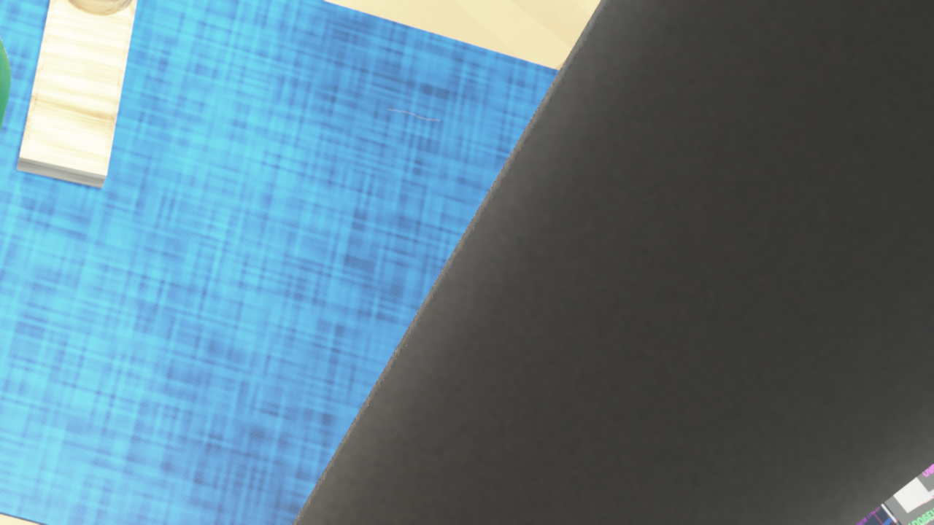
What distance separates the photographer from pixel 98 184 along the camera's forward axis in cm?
89.6

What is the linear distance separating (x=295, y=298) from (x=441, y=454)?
0.562 meters

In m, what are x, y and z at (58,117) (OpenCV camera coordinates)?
(-0.141, -0.050, 0.897)

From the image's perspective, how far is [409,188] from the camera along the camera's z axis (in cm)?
93.8

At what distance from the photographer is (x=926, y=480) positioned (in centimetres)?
90.3

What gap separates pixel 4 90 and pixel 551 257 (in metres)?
0.475

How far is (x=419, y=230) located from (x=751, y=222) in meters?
0.687

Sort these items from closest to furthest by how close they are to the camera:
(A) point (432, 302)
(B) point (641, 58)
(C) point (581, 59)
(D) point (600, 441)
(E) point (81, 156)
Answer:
(B) point (641, 58)
(C) point (581, 59)
(D) point (600, 441)
(A) point (432, 302)
(E) point (81, 156)

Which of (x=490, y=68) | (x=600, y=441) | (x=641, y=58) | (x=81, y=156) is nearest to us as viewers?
(x=641, y=58)

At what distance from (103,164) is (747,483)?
62.4 cm

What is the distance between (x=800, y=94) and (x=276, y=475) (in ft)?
2.120

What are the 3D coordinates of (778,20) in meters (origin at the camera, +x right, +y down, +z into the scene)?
(0.027, -0.021, 0.223)

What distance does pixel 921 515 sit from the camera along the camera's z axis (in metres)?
0.894

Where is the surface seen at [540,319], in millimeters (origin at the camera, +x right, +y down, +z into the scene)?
(8, 6, 294)

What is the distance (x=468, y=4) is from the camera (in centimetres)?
99.6

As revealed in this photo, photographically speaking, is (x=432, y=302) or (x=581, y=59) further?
(x=432, y=302)

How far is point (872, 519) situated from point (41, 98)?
0.323 meters

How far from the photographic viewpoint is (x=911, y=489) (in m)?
0.899

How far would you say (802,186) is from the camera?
0.768ft

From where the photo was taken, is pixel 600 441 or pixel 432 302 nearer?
pixel 600 441

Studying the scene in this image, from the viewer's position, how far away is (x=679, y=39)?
24.1cm

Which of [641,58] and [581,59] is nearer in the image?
[641,58]

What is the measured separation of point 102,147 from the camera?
0.895m
